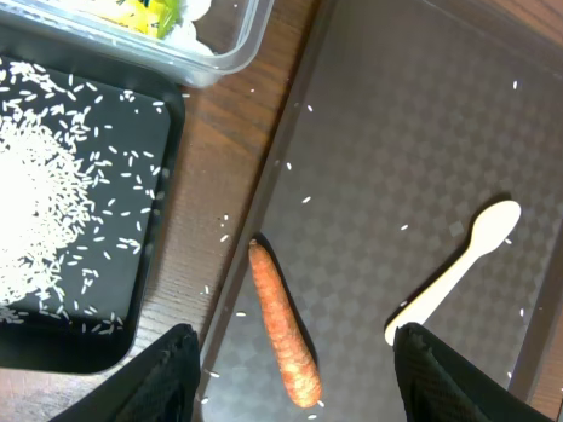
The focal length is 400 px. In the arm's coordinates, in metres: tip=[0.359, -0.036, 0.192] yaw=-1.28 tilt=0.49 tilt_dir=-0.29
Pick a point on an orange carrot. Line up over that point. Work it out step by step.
Orange carrot: pixel (303, 383)
Going straight down, the gripper lands at: (214, 237)
Offset right in the picture ≈ 0.060 m
Offset up in the picture ≈ -0.104 m
Picture right, in the arm's axes = (cos(yaw), sin(yaw)) = (cos(-1.28), sin(-1.28)) = (0.287, -0.958)
Picture up, in the arm's axes = (-sin(yaw), cos(yaw)) = (0.958, 0.287)
Move = offset right × picture right + offset up × picture up = 0.060 × (0.287, -0.958) + (-0.104) × (0.958, 0.287) = (-0.082, -0.087) m
New position = tip + move = (0.359, -0.036) + (-0.082, -0.087) = (0.277, -0.123) m
Length of the move = √((-0.082)² + (-0.087)²) = 0.120 m
Lined up already (within 0.02 m)? 0.120 ≥ 0.02, so no
